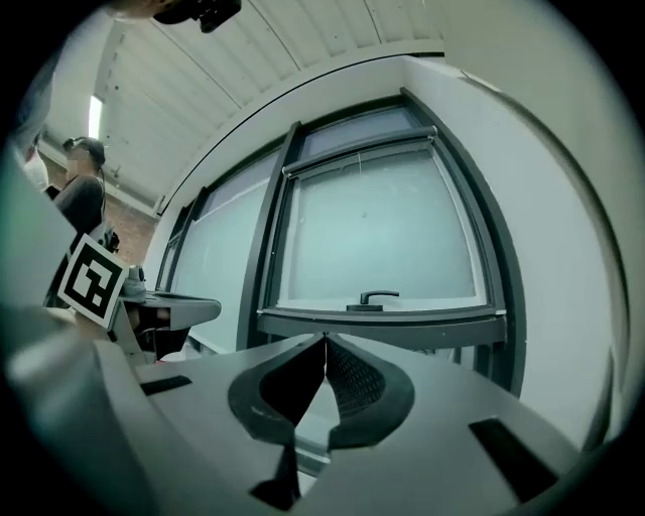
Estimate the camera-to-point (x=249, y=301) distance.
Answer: The estimated depth of point (x=249, y=301) from the camera is 576mm.
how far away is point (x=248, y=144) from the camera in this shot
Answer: Point (x=248, y=144) sits 1280mm from the camera.
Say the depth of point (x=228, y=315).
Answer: Point (x=228, y=315) appears at a camera distance of 752mm.
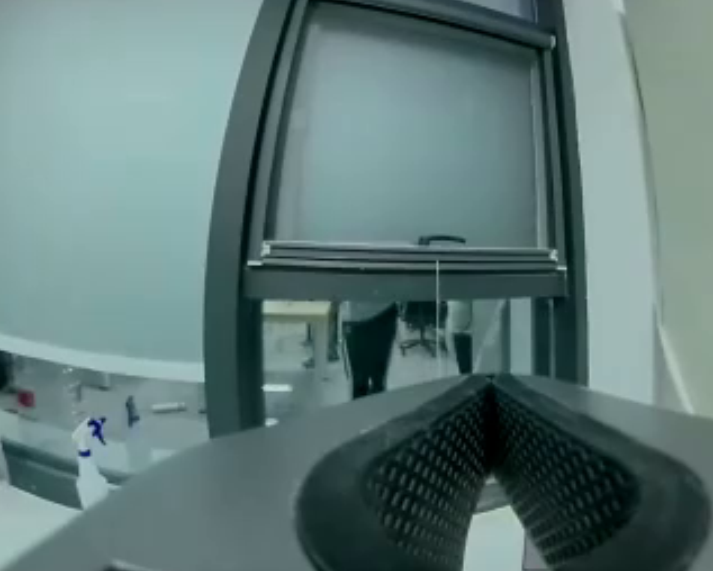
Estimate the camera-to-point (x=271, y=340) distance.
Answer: The estimated depth of point (x=271, y=340) from the camera is 937mm.
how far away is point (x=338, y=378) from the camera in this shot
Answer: Point (x=338, y=378) sits 949mm from the camera.
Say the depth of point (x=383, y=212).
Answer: Point (x=383, y=212) appears at a camera distance of 900mm.
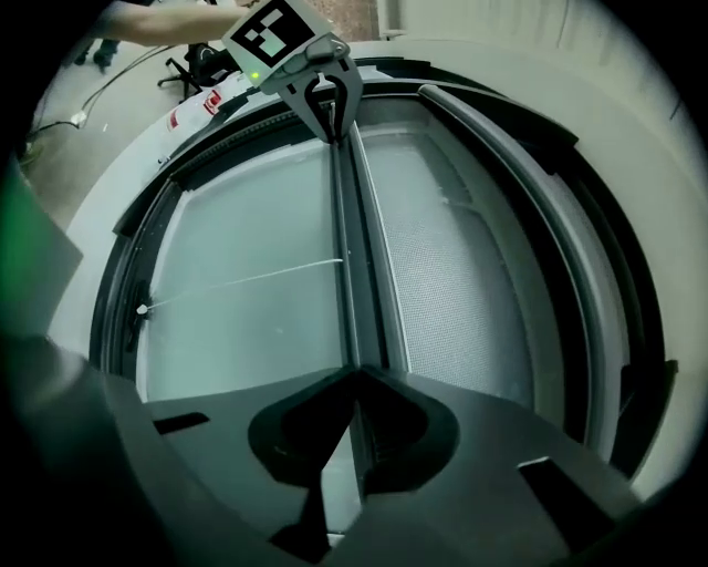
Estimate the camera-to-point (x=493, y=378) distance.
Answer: The estimated depth of point (x=493, y=378) from the camera is 144mm.
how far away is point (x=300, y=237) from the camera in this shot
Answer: Point (x=300, y=237) sits 228mm from the camera.
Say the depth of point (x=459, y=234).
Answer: Point (x=459, y=234) appears at a camera distance of 209mm.
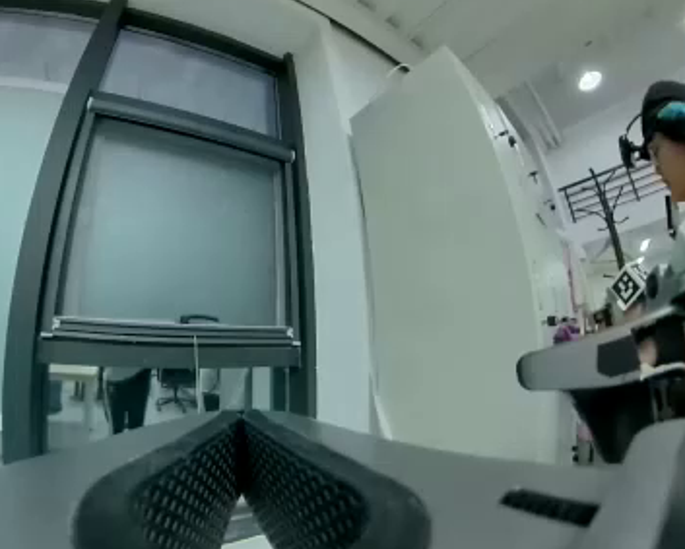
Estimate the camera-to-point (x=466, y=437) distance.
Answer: The estimated depth of point (x=466, y=437) from the camera is 615mm.
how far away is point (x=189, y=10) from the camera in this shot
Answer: Point (x=189, y=10) sits 993mm from the camera.
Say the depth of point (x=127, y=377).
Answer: Point (x=127, y=377) appears at a camera distance of 679mm.
